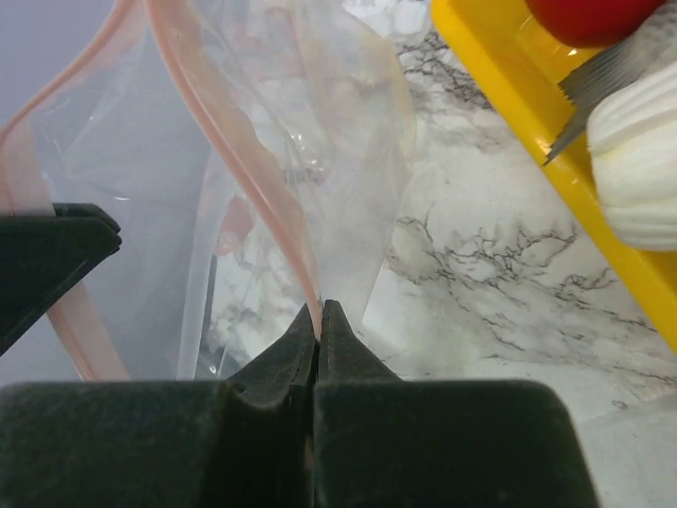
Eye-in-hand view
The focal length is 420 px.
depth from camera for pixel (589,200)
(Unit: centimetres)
15.3 centimetres
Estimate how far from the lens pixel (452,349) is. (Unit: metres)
0.270 metres
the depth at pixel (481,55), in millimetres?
185 millimetres
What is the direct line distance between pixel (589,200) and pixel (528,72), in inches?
3.4 inches
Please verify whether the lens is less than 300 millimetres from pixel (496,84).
yes
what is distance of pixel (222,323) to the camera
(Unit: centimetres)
51.2 centimetres
